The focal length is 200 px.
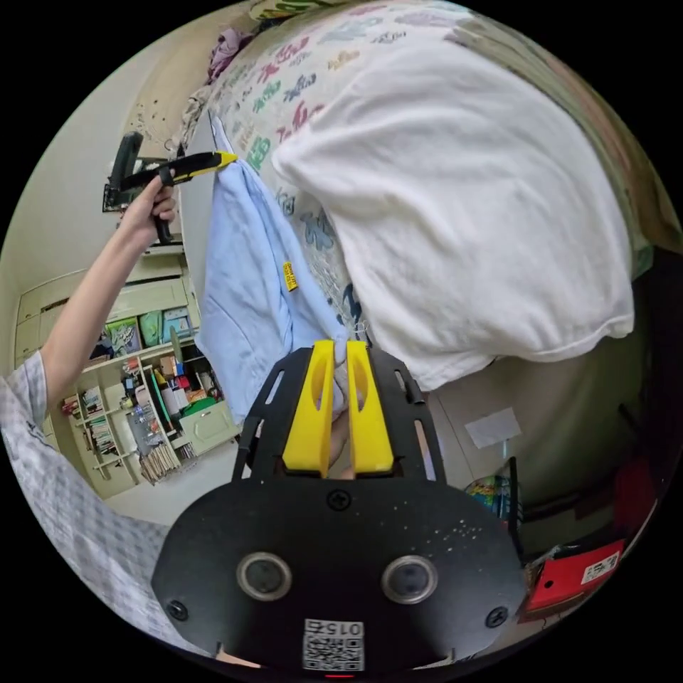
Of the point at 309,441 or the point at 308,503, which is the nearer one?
the point at 308,503

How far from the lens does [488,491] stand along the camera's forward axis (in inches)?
23.84

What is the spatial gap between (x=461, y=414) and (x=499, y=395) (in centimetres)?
17.6

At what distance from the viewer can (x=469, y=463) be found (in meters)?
0.740

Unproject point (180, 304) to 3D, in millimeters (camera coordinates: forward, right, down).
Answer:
(2085, -2139, -548)

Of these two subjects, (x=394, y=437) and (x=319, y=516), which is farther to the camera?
(x=394, y=437)

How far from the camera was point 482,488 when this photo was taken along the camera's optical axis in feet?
2.118

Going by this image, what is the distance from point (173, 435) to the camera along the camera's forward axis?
1.566 meters

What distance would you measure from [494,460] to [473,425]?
236 mm

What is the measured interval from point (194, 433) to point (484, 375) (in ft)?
8.320

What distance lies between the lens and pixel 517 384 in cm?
55.8

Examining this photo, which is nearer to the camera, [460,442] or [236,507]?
[236,507]

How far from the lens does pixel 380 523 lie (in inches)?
1.53

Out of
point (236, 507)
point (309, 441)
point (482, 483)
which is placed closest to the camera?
point (236, 507)

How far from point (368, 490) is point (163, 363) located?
270.6 cm

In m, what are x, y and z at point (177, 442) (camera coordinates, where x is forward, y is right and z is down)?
(1.551, -1.766, 1.019)

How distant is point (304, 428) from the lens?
70mm

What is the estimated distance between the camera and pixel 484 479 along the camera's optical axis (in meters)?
0.683

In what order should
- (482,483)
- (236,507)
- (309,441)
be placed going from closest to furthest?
(236,507) → (309,441) → (482,483)

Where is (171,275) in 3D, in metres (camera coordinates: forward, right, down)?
(2.039, -2.345, -0.970)

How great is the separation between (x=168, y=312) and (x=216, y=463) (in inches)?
82.73

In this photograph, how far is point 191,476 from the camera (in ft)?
5.824
